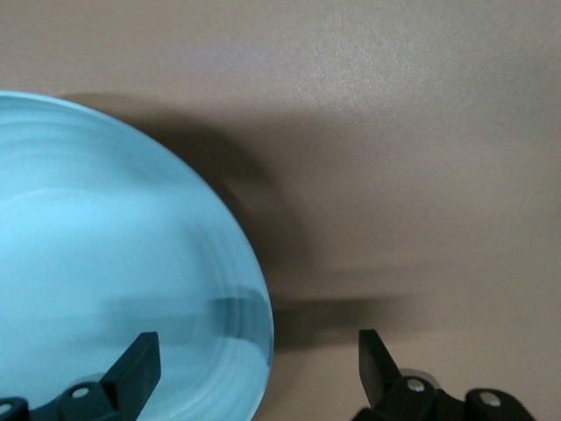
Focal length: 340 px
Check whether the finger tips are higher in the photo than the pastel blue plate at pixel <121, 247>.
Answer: Nope.
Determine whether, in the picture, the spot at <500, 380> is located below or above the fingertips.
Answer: Below.
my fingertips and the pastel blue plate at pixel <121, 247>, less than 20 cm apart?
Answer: Yep.
